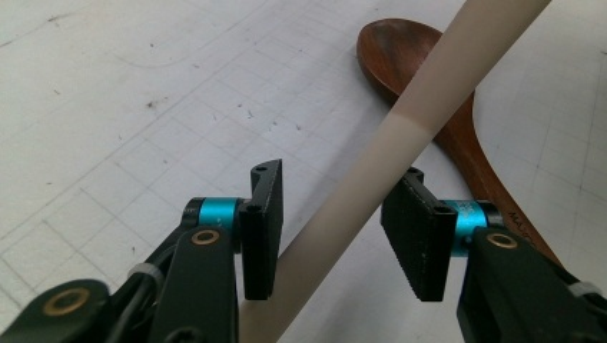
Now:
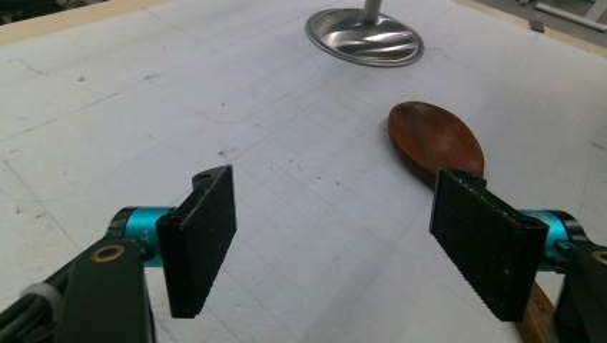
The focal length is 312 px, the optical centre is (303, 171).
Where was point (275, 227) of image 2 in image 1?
[220, 190]
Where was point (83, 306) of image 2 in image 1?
on the gripper
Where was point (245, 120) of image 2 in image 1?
[180, 62]
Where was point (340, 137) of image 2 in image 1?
[300, 72]
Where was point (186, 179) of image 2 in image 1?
[107, 142]
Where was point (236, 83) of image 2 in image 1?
[169, 17]
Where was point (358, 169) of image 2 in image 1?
[324, 108]
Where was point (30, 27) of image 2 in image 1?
out of view
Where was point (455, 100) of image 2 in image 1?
[440, 16]
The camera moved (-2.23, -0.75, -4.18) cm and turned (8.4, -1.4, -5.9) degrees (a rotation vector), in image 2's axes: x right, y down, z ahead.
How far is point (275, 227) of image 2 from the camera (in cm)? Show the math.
Same point in image 1: (220, 190)
Lens distortion: small
With the camera's turn undone = (220, 190) rotated by (-8.4, 1.4, 5.9) degrees = (223, 228)
Disparity in x = 223 - 275 = -52 px
Pixels from centre = 223 - 303 = -80 px
Depth = (focal length × move right - pixels from centre × move ahead) / disparity = (312 × (-2.23) - (-80) × (-4.18)) / (-52) = (-695.76 - 334.4) / (-52) = -1030.16 / (-52) = 19.8 cm
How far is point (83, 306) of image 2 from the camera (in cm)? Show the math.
Same point in image 1: it moves with the camera, so can't triangulate
Estimated depth ≈ 5.1 cm
